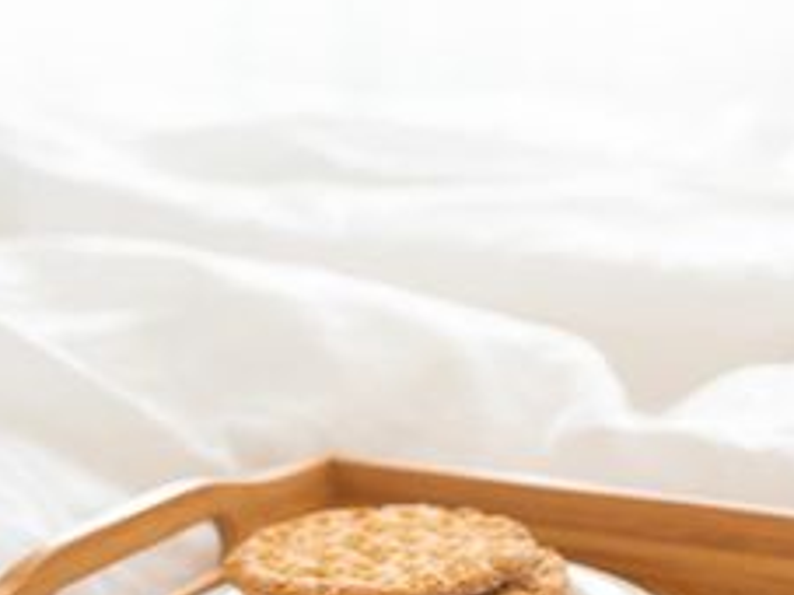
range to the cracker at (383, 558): 0.996 metres
